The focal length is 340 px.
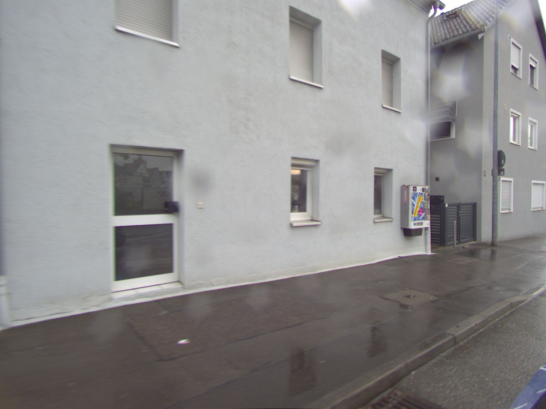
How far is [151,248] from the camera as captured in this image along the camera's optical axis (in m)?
4.78

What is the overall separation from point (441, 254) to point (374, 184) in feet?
9.05

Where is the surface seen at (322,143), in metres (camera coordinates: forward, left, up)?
(6.49, -0.96, 1.13)

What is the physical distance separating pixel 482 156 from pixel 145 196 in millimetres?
11748

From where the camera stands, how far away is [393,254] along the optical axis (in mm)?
7988

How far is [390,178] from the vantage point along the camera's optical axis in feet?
26.7

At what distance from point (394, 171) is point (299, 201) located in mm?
2841

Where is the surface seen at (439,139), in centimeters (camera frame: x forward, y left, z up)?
(1306, -647, 245)

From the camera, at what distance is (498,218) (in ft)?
36.2

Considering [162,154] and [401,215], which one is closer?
[162,154]

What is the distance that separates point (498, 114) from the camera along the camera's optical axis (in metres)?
11.0

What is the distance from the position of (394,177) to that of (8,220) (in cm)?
728

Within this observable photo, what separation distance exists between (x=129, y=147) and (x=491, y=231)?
12696mm

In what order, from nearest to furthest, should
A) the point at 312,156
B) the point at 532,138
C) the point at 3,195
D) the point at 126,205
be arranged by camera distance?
the point at 3,195 < the point at 126,205 < the point at 312,156 < the point at 532,138

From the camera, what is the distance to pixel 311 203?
21.9ft

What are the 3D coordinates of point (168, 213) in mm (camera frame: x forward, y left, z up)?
(4920, 1511, -120)

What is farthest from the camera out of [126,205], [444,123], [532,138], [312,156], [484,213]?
[532,138]

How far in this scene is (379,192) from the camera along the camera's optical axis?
27.1 ft

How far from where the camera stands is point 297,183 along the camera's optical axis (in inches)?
254

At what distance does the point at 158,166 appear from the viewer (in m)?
4.82

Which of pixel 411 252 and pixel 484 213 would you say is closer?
pixel 411 252

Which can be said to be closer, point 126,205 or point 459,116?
point 126,205

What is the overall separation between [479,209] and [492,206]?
78 cm
